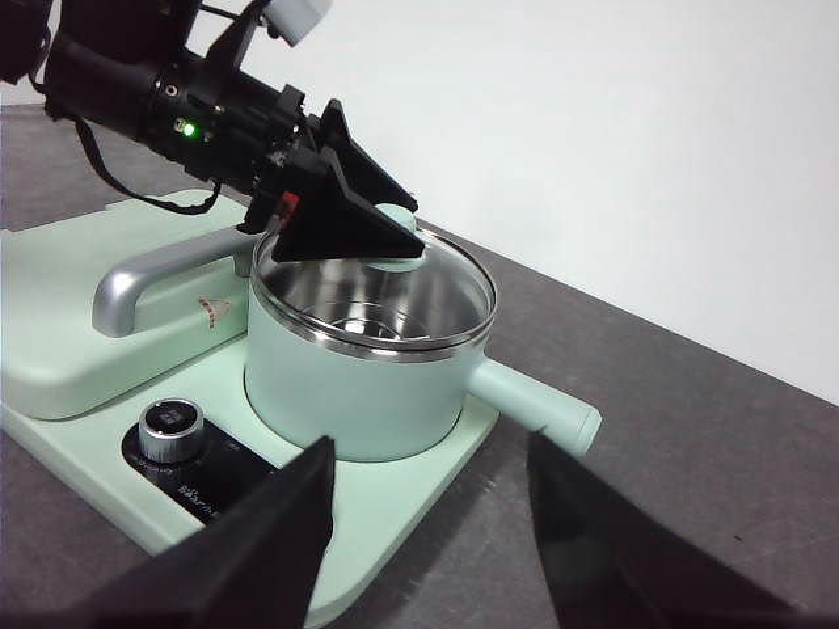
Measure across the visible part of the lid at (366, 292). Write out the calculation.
Real size ≈ 15.1 cm
Endpoints: (254, 292), (496, 292)
Size in pixels = 496 - 254 = 242 px
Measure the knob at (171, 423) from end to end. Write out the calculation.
Real size ≈ 3.6 cm
Endpoints: (171, 399), (171, 463)
Size in pixels = 463 - 399 = 64 px
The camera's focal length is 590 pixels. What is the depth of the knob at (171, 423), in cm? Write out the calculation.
Distance = focal length × real size / size in pixels = 590 × 3.6 / 64 = 33.2 cm
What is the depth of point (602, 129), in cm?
67.9
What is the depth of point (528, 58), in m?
0.69
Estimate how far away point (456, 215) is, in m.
0.81
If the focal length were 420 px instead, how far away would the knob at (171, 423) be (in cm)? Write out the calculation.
Distance = focal length × real size / size in pixels = 420 × 3.6 / 64 = 23.6 cm
